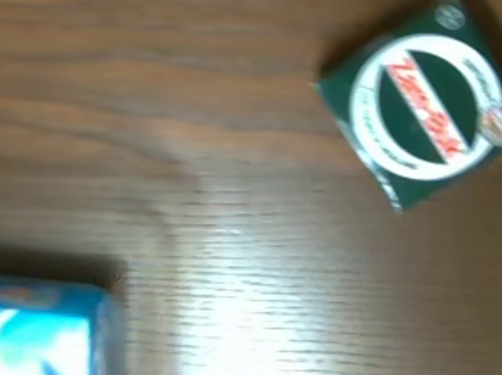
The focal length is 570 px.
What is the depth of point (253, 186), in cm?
26.1
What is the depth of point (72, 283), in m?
0.283
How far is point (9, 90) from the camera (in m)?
0.270
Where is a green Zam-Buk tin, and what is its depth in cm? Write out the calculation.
Position in the image: (416, 93)
Opposite edges: (356, 149), (494, 59)
Size in pixels = sqrt((494 - 356)^2 + (149 - 59)^2) = 165 px
Actual size ≈ 6.1 cm
Distance from the camera = focal length * actual size / size in pixels = 570 * 6.1 / 165 = 21.1 cm
